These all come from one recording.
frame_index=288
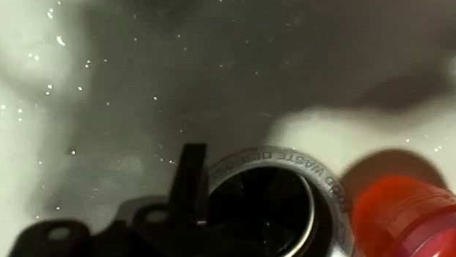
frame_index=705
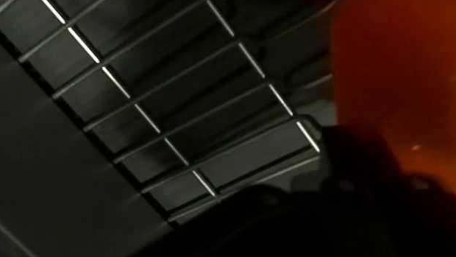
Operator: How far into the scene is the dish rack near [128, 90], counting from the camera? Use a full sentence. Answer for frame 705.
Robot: The z-distance from the camera to the dish rack near [128, 90] is 35.4 centimeters.
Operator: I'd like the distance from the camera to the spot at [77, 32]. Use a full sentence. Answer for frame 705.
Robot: The z-distance from the camera to the spot at [77, 32] is 33.5 centimeters.
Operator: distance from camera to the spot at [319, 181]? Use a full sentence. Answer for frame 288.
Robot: From where the picture was taken, the spot at [319, 181] is about 33.0 centimeters away.
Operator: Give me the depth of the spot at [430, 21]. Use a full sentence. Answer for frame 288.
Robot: The spot at [430, 21] has a depth from the camera of 31.5 centimeters.
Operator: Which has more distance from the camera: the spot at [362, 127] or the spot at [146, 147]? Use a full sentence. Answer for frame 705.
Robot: For the spot at [146, 147] versus the spot at [362, 127], the deeper object is the spot at [146, 147].
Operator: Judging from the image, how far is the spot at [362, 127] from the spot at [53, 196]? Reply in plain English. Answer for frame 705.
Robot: Straight-line distance, the spot at [362, 127] to the spot at [53, 196]: 21.8 centimeters.
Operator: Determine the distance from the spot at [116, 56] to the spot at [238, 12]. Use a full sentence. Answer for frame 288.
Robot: The straight-line distance between the spot at [116, 56] and the spot at [238, 12] is 7.2 centimeters.
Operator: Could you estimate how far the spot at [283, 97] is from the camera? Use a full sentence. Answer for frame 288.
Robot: The spot at [283, 97] has a depth from the camera of 31.5 centimeters.
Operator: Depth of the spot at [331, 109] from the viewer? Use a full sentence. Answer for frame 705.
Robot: The spot at [331, 109] lies at roughly 33.2 centimeters from the camera.
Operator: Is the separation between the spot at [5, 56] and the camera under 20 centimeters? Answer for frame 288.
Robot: no
